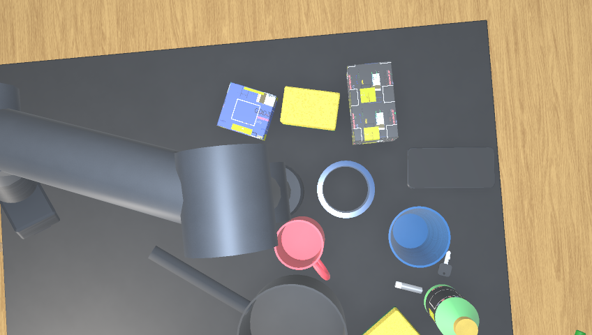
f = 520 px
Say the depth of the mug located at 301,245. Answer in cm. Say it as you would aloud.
Eighty-eight centimetres

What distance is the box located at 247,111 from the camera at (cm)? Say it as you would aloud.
Eighty-seven centimetres

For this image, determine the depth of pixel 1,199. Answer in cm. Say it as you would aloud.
Fifty-seven centimetres

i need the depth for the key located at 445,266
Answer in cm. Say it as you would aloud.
Eighty-six centimetres

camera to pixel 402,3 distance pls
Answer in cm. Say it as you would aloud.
One hundred eighty-two centimetres

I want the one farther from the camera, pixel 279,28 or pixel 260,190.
Pixel 279,28

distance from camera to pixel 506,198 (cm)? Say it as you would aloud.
One hundred seventy-seven centimetres

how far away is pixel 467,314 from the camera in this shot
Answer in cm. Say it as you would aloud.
Seventy-two centimetres

